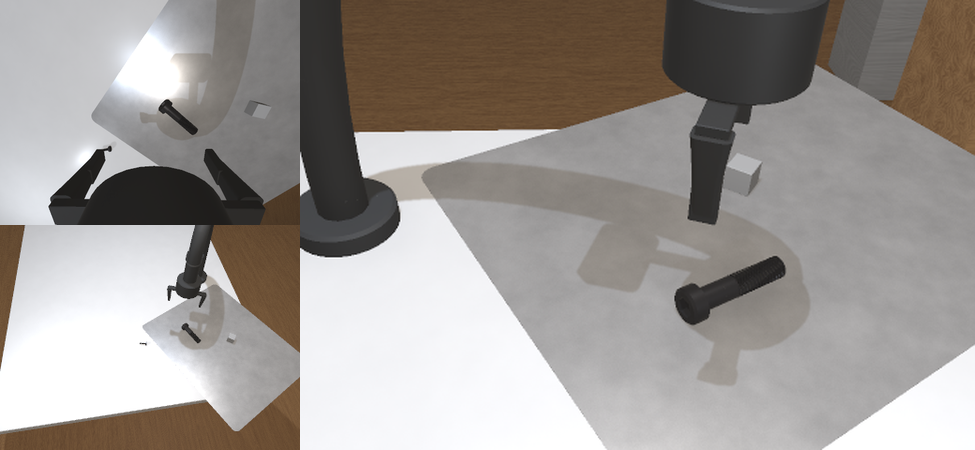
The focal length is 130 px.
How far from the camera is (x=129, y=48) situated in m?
0.255

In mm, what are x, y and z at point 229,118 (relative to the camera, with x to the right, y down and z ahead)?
(181, 14, 295)

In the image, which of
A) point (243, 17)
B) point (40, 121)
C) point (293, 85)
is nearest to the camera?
point (243, 17)

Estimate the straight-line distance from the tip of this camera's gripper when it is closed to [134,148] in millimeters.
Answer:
206

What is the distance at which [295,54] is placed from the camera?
9.68 inches

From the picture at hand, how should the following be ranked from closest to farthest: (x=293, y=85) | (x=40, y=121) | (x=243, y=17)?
(x=243, y=17), (x=293, y=85), (x=40, y=121)

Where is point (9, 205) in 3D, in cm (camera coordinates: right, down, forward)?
(-46.9, 31.0, 43.6)

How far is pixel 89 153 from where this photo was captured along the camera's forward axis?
347 millimetres

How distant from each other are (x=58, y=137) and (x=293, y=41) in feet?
1.774

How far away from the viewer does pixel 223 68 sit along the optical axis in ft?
0.852

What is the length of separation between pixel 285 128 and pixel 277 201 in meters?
1.629

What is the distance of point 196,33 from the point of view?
241mm

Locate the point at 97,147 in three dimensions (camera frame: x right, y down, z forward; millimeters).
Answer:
(-135, 92, 340)

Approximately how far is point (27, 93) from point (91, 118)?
0.151m

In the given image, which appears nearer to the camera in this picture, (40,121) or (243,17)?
(243,17)

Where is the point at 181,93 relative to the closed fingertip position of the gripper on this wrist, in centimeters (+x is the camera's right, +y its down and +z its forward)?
(6.4, -8.6, 14.1)

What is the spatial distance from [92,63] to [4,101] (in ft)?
0.782

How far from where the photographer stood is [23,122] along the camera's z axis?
0.323m

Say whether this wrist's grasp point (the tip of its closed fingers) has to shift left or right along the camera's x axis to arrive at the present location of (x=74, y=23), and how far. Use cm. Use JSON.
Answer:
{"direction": "left", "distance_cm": 14.7}

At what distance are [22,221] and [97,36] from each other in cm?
67.7

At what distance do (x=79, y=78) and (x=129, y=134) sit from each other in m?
0.167

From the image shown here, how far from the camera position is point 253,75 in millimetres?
262

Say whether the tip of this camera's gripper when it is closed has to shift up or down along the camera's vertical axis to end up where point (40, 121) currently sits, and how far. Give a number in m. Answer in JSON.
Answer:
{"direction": "up", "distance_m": 0.023}

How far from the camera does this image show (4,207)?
44.0 cm

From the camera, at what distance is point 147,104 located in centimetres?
29.3

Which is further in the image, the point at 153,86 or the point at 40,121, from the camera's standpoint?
the point at 40,121
